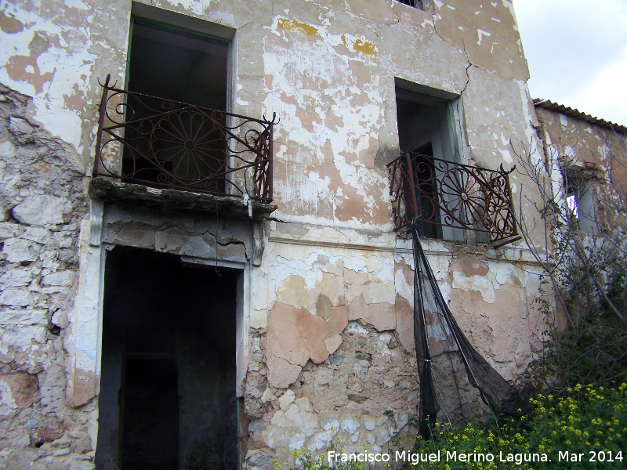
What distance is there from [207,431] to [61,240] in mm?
4125

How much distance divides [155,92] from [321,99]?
397 cm

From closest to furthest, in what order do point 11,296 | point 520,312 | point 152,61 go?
point 11,296 < point 520,312 < point 152,61

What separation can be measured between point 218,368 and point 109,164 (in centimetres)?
397

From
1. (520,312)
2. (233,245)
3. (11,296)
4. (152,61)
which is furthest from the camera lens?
(152,61)

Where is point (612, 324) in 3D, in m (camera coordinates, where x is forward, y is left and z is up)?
(5.86, -3.40, -1.02)

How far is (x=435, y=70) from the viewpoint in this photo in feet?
23.0

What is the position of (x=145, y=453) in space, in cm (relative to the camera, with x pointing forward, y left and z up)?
(962, 314, -408)

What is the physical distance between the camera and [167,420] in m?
10.1

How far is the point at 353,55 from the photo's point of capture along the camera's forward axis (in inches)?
252

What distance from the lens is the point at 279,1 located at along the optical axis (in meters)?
6.13

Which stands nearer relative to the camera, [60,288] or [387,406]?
[60,288]

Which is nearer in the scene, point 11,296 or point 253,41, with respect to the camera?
point 11,296

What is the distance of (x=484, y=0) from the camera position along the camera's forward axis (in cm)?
785

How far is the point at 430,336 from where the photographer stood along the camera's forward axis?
16.6ft

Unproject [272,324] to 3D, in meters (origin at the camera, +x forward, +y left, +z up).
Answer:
(5.04, 0.40, -0.88)

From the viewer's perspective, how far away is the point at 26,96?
15.1 ft

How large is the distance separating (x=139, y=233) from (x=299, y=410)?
2249mm

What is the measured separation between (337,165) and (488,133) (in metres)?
2.53

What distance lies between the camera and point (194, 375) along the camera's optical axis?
7562 millimetres

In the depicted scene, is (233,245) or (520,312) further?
(520,312)

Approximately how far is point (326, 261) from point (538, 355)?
9.80 feet

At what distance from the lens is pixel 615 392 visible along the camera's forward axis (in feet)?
15.7
